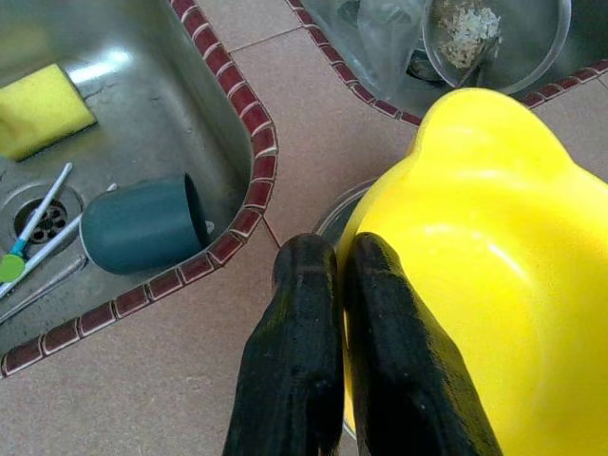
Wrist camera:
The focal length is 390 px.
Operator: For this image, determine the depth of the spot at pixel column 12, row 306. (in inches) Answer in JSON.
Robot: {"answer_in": 13.8}
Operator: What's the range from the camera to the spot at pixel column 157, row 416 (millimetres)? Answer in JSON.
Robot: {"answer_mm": 188}
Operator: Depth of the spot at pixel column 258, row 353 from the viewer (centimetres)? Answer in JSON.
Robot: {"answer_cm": 6.2}
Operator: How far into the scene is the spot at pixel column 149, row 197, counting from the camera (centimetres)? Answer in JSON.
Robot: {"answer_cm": 31.4}
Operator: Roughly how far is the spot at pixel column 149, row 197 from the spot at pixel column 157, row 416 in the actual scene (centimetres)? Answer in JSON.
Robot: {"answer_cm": 18.2}
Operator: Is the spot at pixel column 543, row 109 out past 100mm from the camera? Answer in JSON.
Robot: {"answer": true}
